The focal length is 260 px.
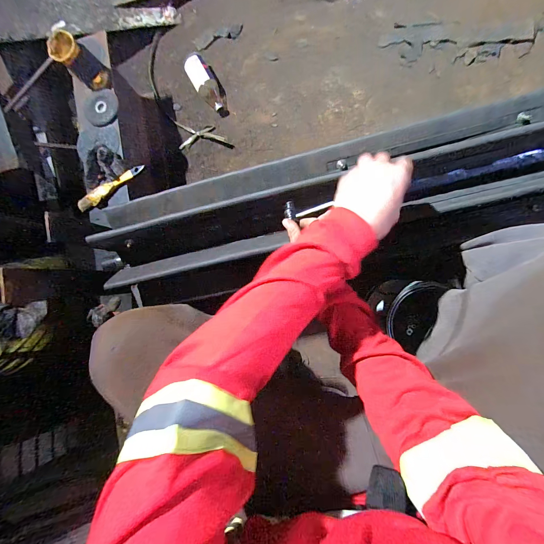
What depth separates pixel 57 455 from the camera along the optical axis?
491 millimetres

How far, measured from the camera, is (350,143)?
44.8 centimetres

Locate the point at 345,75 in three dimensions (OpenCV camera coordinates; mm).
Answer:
(213, -566, 761)

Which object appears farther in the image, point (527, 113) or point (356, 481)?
point (527, 113)

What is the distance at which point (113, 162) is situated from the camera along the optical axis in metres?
0.566

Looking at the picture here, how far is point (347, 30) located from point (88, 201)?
0.850 metres

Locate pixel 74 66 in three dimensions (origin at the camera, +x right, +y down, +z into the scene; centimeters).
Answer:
(-42.4, -44.1, 56.5)

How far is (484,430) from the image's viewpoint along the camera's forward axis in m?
0.262

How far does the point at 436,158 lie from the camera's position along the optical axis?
449 mm

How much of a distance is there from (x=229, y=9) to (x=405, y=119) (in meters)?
0.613

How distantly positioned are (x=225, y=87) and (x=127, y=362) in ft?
2.691

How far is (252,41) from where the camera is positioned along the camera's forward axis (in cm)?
78.3

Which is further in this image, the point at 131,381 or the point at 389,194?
the point at 131,381

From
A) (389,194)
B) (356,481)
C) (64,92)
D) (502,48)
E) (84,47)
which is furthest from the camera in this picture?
(64,92)

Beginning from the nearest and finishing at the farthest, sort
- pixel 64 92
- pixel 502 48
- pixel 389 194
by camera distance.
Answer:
pixel 389 194 → pixel 502 48 → pixel 64 92

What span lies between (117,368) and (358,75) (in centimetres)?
91.4

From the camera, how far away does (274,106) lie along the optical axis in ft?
2.535

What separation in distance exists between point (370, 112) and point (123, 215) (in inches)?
27.52

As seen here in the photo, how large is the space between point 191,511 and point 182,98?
0.962 m

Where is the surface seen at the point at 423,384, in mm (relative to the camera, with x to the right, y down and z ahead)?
(172, 127, 300)

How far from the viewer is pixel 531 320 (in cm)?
27.8

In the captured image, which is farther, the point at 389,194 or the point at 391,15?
the point at 391,15

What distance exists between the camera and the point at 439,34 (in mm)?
712
